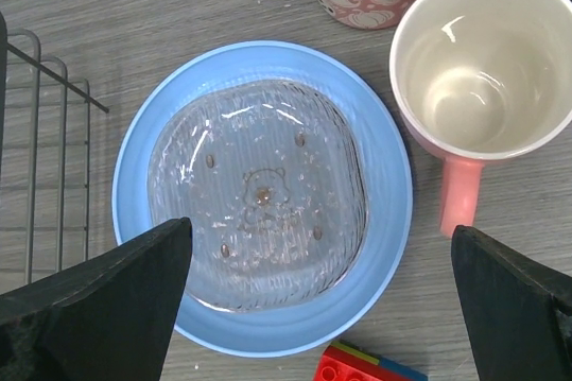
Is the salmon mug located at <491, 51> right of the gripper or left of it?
right
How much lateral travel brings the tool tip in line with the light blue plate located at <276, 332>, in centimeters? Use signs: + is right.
-3
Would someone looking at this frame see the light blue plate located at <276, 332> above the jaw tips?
no
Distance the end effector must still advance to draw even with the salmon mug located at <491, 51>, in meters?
0.14
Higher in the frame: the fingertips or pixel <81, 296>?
the fingertips
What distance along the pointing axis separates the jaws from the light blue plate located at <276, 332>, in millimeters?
27
